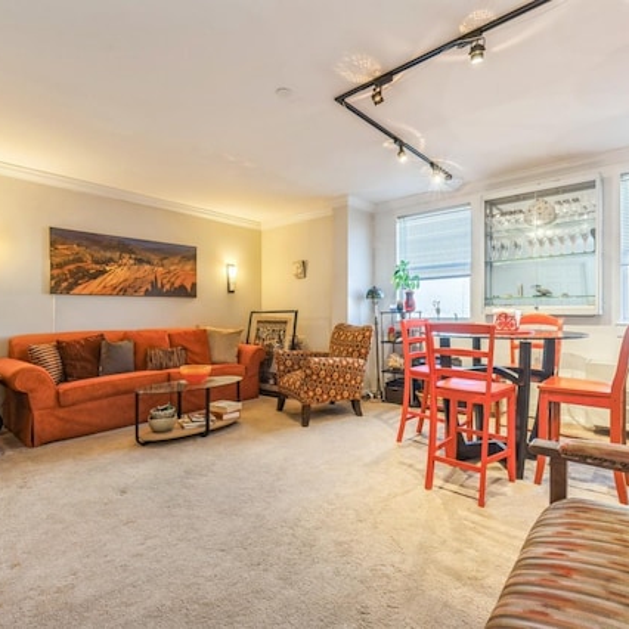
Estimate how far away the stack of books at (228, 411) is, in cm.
377.2
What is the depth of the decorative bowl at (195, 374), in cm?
352.7
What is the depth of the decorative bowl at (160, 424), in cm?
332.0
